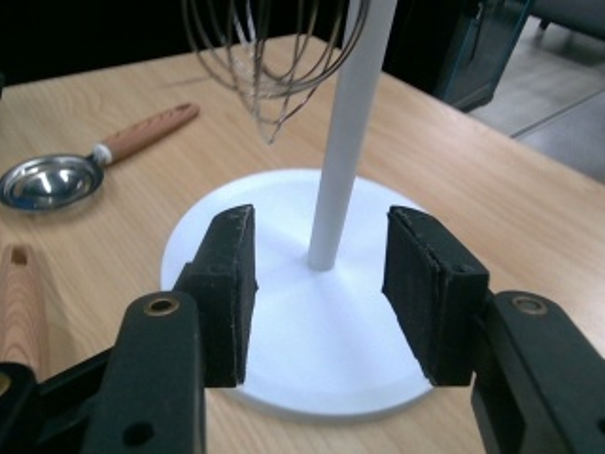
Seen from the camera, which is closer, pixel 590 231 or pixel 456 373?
pixel 456 373

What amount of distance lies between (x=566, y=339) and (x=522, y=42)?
3.48 m

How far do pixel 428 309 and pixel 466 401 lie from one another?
18.3 cm

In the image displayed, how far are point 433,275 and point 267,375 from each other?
0.16m

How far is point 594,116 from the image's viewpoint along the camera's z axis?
83.04 inches

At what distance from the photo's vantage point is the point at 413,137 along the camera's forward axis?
17.25 inches

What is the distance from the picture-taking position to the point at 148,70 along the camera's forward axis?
0.49 meters

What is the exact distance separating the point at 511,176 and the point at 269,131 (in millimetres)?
242

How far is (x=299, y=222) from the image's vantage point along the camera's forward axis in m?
0.31

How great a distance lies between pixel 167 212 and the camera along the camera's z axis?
31.3cm

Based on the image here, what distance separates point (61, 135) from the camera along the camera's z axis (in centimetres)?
37.4

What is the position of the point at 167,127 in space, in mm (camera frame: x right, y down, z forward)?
(-127, -93, 384)

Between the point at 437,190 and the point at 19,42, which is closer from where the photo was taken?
the point at 437,190

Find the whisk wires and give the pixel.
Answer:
(276, 65)

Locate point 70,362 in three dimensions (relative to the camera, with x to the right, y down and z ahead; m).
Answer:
(-0.126, 0.073, 0.220)

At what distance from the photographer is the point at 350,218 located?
1.028ft

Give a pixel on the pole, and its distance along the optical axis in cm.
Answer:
(352, 122), 20.1 cm

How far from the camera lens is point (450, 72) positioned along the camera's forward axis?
58.55 inches

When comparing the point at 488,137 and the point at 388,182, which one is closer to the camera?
the point at 388,182
